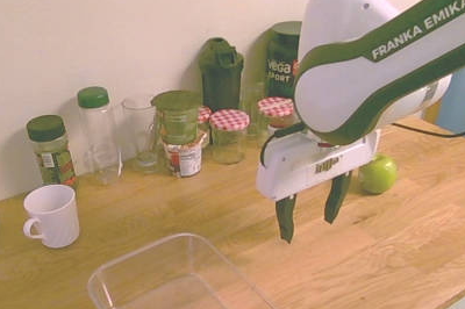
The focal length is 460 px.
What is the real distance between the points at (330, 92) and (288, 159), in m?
0.16
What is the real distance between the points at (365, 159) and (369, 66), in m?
0.29
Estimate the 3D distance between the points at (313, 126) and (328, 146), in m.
0.15
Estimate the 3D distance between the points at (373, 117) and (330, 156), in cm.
21.1
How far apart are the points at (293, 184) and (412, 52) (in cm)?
26.3
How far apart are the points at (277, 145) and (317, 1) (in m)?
0.17
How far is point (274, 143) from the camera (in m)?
0.57
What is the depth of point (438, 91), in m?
0.47
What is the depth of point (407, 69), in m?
0.37
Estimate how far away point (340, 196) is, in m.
0.69
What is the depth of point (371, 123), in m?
0.42
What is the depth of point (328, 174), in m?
0.64
